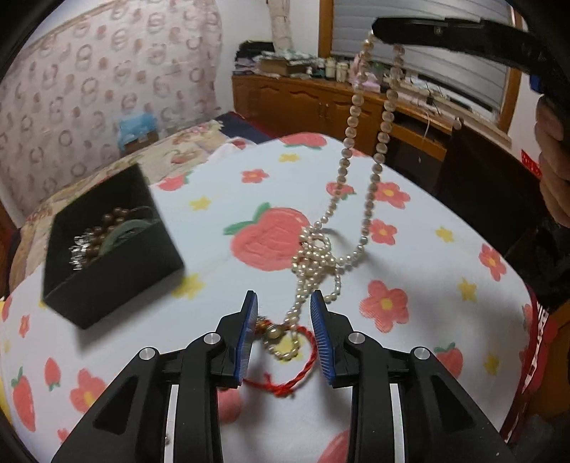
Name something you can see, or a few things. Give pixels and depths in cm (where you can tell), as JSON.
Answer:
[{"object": "long pearl necklace", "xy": [356, 118]}, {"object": "small gold bead charm", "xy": [272, 333], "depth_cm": 14.0}, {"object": "red cord bracelet", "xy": [295, 373]}, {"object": "black box", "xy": [110, 245]}, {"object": "strawberry-print cloth", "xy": [285, 199], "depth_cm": 23.6}]

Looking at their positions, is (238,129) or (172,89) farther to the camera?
(172,89)

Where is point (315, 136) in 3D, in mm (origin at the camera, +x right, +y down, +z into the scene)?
(55, -188, 356)

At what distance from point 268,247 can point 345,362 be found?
137 millimetres

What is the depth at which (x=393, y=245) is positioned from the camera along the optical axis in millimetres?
197

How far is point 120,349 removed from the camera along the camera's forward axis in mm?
122

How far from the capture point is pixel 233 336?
0.273 ft

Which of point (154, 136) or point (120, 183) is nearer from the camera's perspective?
point (120, 183)

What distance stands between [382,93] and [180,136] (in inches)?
50.32

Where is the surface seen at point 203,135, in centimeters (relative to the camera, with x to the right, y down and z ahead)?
(-44.8, -59.0, 105.5)

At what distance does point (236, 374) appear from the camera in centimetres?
6.6

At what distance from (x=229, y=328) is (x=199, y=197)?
7.48 inches

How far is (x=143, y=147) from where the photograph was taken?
4.412ft

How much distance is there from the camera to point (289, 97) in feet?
4.44

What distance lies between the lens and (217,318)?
0.486 feet

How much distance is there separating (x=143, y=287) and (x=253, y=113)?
6.688 ft

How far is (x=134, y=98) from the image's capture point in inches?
47.41

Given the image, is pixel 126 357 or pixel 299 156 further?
pixel 299 156
